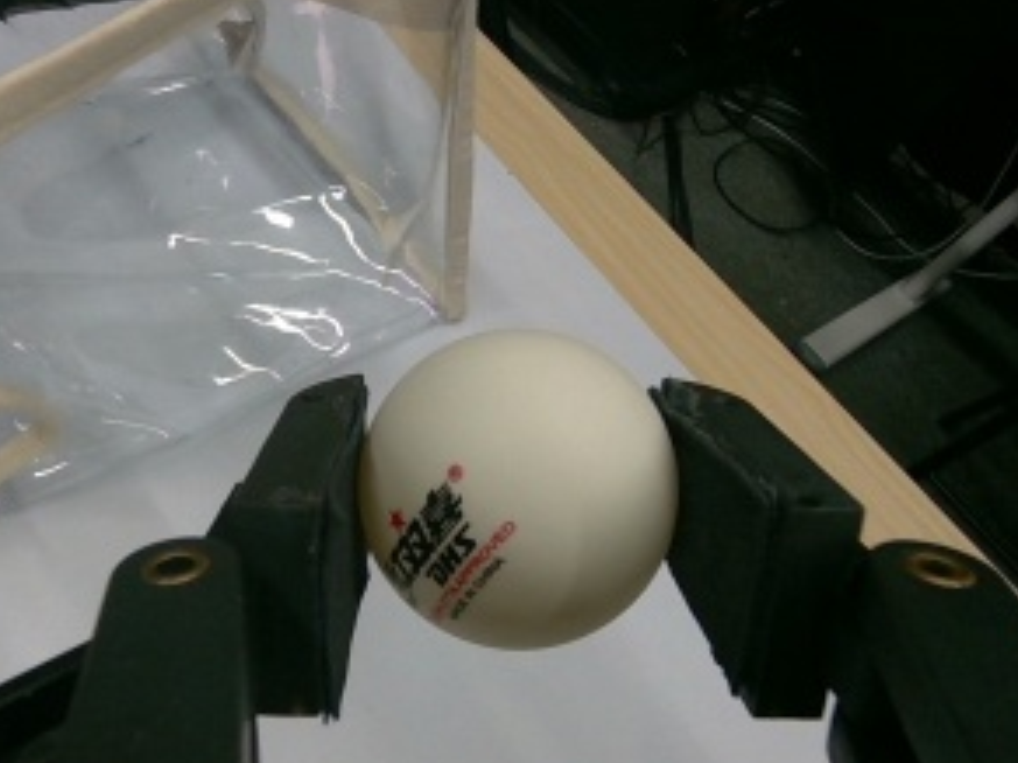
Before I do anything, I need to know how wide the white ping-pong ball at pixel (515, 467) is. (in inches) Digits only.
1.4
distance from camera to the white ping-pong ball at pixel (515, 467), in inches? Digits only.
2.9
